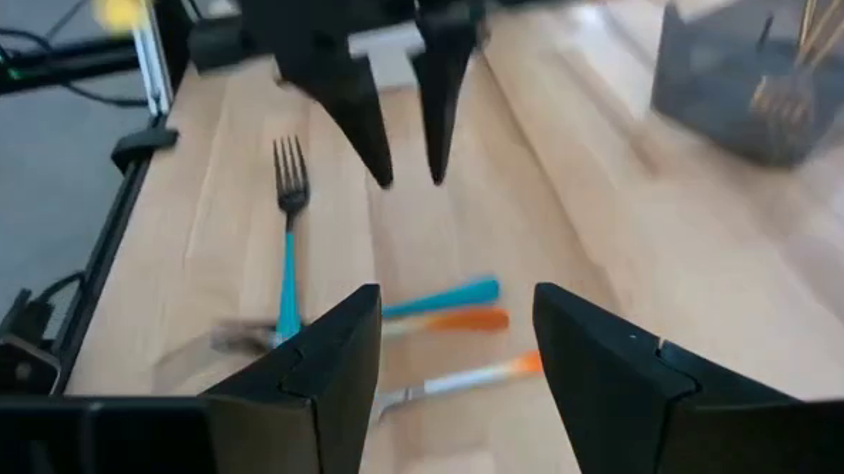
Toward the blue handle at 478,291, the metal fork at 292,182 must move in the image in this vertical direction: down.
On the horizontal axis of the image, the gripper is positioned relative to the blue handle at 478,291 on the left.
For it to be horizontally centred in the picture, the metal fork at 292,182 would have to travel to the right.
